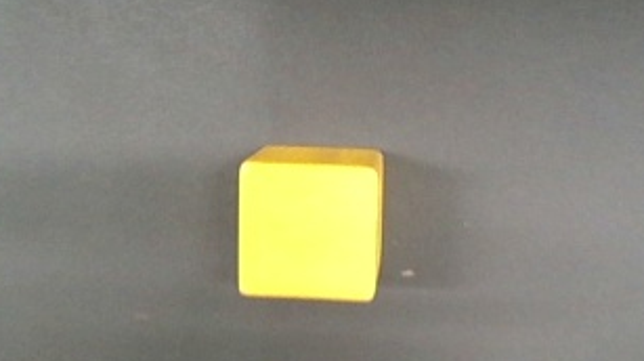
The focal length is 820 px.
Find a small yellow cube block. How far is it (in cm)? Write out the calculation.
Position in the image: (311, 202)
Opposite edges: (240, 221), (381, 225)
Apparent size = √((381 − 240)² + (225 − 221)²) = 141 px
Physical size ≈ 5.0 cm
Distance = focal length × physical size / apparent size = 820 × 5.0 / 141 = 29.1 cm
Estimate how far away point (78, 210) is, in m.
0.34
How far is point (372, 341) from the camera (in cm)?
35.3
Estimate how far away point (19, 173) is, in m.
0.34
